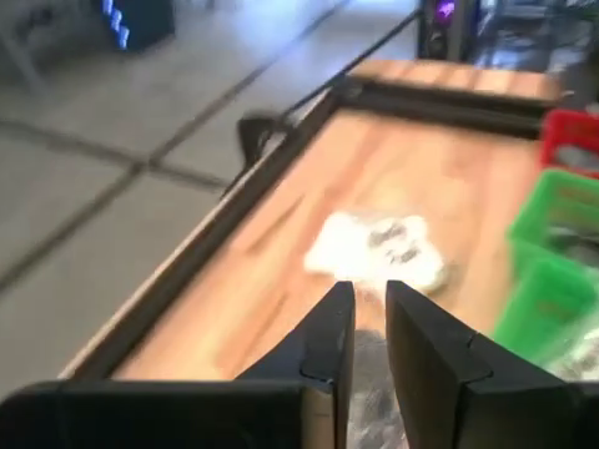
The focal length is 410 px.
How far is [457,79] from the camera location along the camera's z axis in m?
0.635

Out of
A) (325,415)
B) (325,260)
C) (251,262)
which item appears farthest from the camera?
(251,262)

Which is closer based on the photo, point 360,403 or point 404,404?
point 404,404

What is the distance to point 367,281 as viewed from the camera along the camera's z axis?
1.171 feet

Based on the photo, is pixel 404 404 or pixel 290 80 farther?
pixel 290 80

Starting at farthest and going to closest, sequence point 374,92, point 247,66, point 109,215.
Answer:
point 247,66, point 109,215, point 374,92

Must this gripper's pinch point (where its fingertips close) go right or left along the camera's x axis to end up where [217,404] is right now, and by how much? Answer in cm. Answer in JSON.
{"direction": "left", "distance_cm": 2.7}

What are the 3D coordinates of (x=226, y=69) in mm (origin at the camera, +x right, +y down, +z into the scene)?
(-505, -1092, 2901)

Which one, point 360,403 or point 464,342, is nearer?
point 464,342

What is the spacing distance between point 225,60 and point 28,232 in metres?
1.780

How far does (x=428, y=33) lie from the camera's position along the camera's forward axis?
2181 millimetres

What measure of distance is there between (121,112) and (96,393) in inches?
114.50

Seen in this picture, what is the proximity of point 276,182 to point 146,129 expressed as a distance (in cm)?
216.7

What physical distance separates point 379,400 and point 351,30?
10.753 feet

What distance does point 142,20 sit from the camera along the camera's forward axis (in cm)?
323.5

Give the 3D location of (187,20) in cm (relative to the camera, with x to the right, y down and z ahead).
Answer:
(-99.7, -184.0, 374.5)

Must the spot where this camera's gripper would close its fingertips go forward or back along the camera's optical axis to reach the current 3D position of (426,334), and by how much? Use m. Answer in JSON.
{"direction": "back", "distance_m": 0.036}

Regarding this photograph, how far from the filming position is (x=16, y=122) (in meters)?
2.721

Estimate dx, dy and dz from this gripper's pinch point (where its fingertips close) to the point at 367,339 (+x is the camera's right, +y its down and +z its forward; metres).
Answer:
(0.036, 0.076, 0.222)

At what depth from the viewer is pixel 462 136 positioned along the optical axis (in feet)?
1.723

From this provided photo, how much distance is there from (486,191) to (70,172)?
89.76 inches

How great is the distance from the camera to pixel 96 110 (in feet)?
8.886

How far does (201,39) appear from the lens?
337.8 cm

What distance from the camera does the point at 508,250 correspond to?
38.0cm

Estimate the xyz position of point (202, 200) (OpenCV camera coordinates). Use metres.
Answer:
(-0.435, -0.111, 1.892)

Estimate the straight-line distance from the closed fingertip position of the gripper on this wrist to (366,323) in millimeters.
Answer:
255

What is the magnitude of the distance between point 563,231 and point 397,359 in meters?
0.305
